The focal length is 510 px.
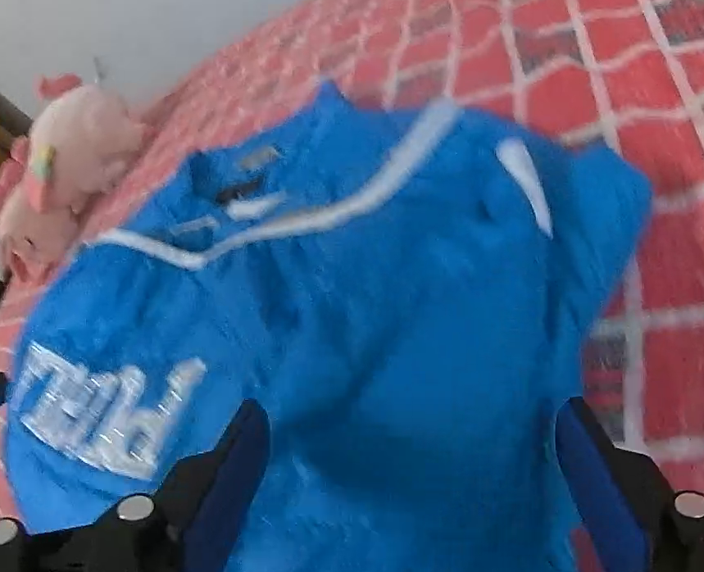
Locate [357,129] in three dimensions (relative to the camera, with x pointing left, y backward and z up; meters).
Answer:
(-0.002, -0.291, 0.093)

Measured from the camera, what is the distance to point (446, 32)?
32.5 cm

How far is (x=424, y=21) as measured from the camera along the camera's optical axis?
352 millimetres

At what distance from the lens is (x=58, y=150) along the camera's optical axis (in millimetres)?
570

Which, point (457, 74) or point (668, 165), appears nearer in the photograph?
point (668, 165)

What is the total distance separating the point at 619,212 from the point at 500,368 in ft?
0.227

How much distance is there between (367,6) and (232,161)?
0.205 meters

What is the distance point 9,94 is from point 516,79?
1.872 meters

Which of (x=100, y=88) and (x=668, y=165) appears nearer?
(x=668, y=165)

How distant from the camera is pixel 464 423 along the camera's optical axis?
138 millimetres

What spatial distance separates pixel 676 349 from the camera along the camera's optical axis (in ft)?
0.484

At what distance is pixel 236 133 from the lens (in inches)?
17.50

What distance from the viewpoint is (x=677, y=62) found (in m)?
0.195

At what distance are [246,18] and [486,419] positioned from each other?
1145 millimetres

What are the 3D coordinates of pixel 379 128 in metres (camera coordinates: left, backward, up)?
(-0.014, -0.280, 0.091)

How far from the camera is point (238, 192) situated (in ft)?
1.156

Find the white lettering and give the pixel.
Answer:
[110,413]

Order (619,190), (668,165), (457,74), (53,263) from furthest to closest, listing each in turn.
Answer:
(53,263) → (457,74) → (668,165) → (619,190)
